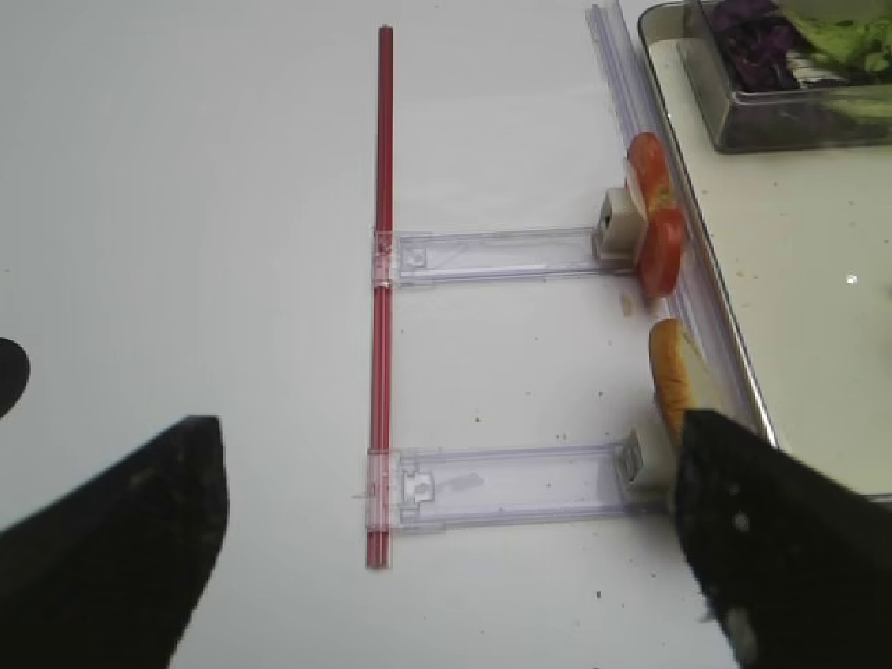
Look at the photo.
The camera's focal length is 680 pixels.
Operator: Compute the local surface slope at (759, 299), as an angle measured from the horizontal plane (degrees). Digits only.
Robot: 0
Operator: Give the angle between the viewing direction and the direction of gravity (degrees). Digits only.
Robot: 30
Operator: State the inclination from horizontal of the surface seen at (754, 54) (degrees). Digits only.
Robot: 13
